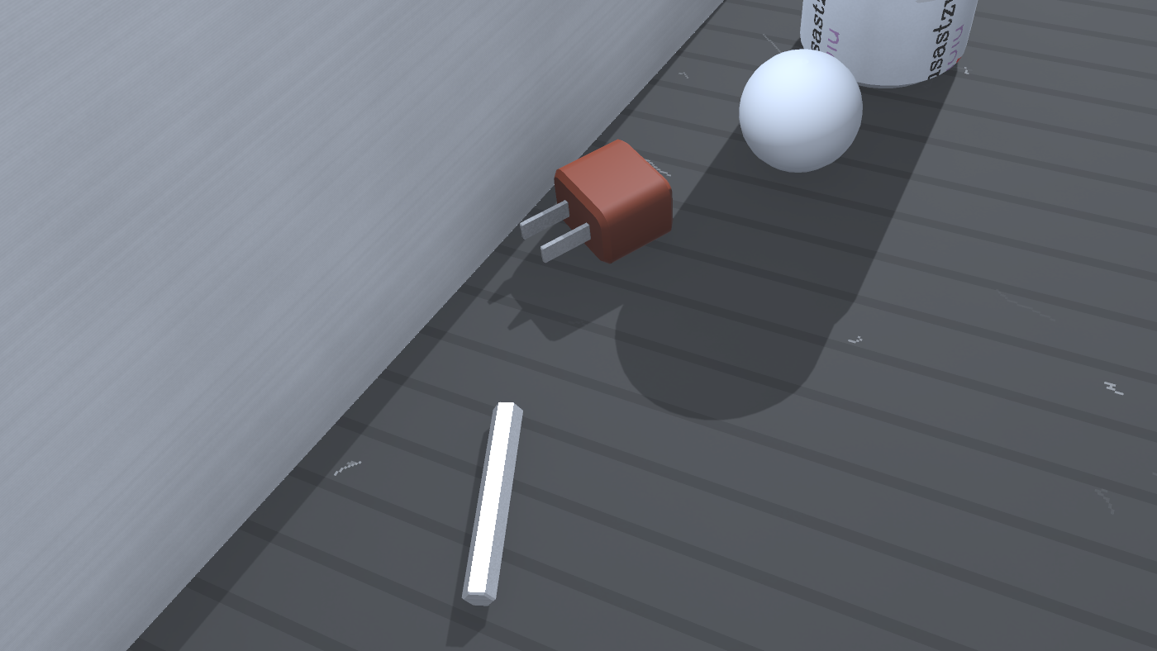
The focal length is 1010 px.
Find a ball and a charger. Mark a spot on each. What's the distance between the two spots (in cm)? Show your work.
Ball: pixel (801, 111), depth ≈ 31.4 cm
Charger: pixel (606, 205), depth ≈ 30.9 cm
Offset in the image plane ≈ 6.8 cm
Depth offset = 31.4 − 30.9 = 0.5 cm
Total distance = √(offset in the image plane² + depth offset²) = √(6.8² + 0.5²) = 6.8 cm
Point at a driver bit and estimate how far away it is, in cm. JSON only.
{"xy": [492, 506], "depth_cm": 26.5}
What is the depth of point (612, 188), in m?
0.31
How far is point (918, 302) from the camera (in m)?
0.30
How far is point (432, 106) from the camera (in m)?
0.28
